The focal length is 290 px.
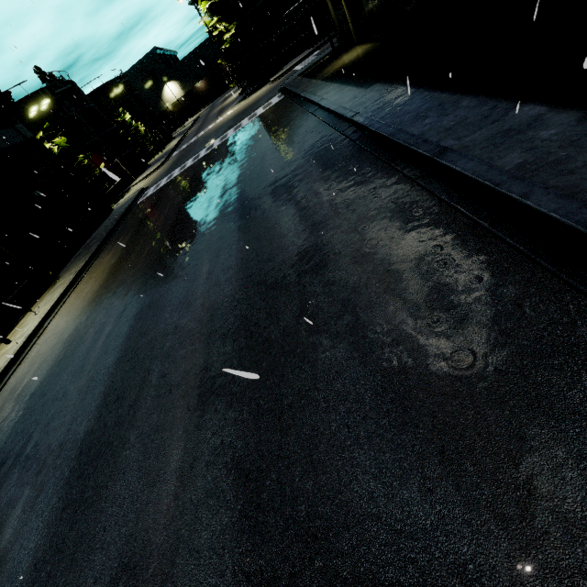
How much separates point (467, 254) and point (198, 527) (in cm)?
472

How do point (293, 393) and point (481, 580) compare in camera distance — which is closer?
point (481, 580)

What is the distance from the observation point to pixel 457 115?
5.96m

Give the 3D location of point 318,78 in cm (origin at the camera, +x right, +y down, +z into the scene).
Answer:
(147, -1257, 1716)

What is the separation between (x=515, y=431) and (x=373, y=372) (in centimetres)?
140

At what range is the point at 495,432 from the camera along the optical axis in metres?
2.55

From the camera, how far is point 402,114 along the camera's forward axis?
24.4 ft

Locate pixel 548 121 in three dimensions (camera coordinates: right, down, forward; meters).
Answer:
(3.84, -2.58, 4.41)

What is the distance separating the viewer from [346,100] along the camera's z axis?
1098 centimetres

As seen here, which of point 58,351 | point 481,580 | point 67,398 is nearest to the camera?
point 481,580

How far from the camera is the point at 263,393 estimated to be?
4.16m

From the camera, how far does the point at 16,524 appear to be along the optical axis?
5.12 meters

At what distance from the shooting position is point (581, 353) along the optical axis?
260 centimetres

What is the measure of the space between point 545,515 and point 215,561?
3.02 meters

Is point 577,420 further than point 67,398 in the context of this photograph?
No

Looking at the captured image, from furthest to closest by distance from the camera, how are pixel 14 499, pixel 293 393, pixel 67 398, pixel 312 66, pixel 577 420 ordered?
pixel 312 66
pixel 67 398
pixel 14 499
pixel 293 393
pixel 577 420

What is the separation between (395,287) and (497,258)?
126 cm

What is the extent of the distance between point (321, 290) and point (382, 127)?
5.13m

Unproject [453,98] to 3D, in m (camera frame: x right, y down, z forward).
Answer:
(3.56, -4.34, 6.53)

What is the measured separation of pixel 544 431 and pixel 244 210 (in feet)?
29.5

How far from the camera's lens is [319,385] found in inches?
149

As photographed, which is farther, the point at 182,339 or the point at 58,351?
the point at 58,351

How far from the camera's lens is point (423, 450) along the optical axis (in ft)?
8.98
